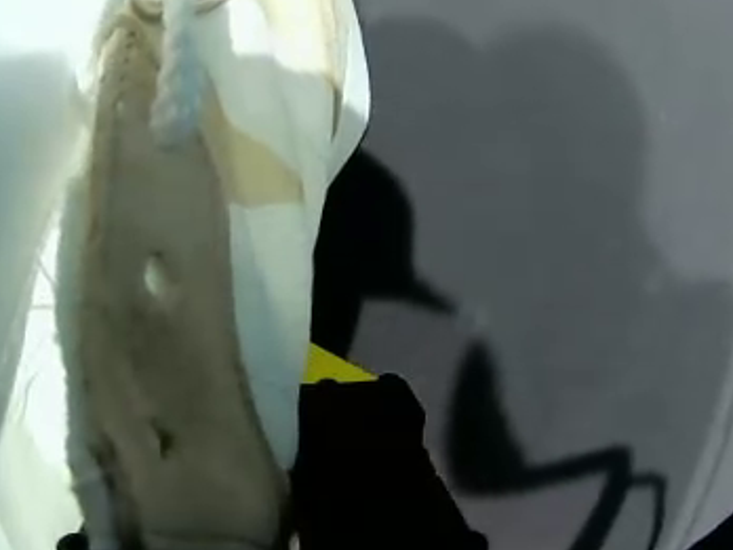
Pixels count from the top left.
By my estimate, the point at (647, 222) is 0.193 meters from the camera.
From the lens, the point at (474, 112) is about 0.181 meters away.
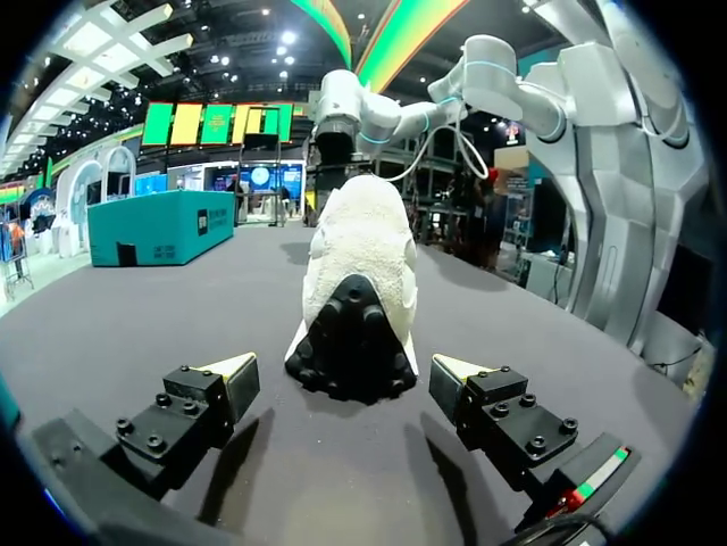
By my estimate, the point at (407, 439) is 0.103 meters from the camera.
From the lens, the point at (516, 320) is about 0.246 meters away.
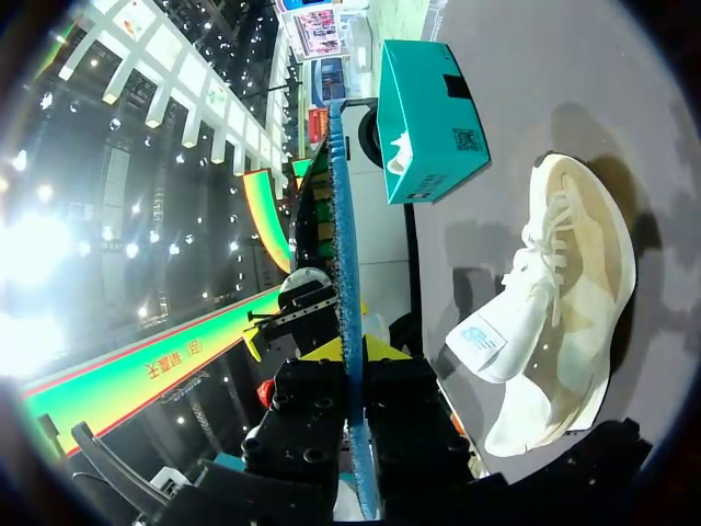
By my estimate, the point at (285, 90) is 6.852 meters from the camera.
From the lens, the point at (381, 183) is about 2.599 meters away.
